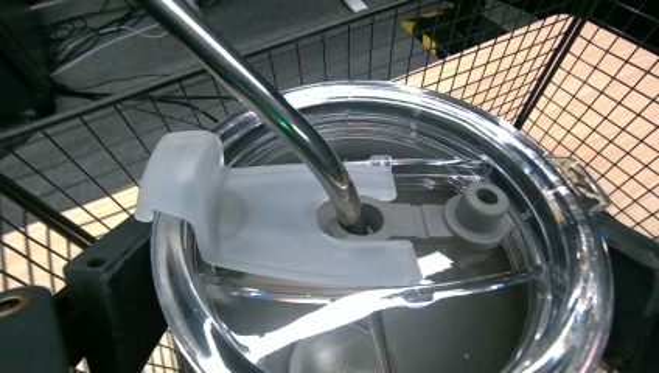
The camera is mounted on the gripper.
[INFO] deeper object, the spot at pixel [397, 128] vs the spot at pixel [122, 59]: spot at pixel [122, 59]
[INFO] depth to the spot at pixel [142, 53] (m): 1.51
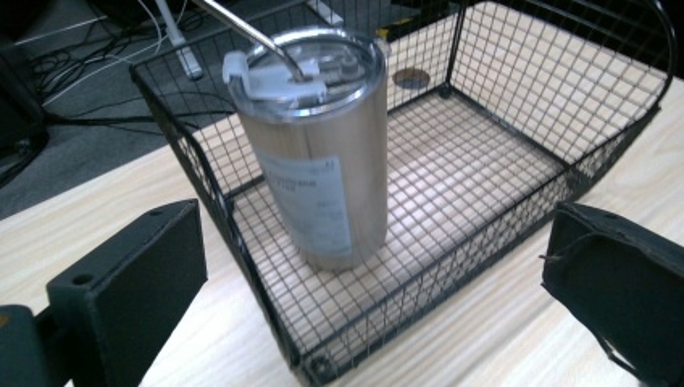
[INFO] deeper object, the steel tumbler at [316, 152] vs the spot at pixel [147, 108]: spot at pixel [147, 108]
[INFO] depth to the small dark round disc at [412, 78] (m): 0.47
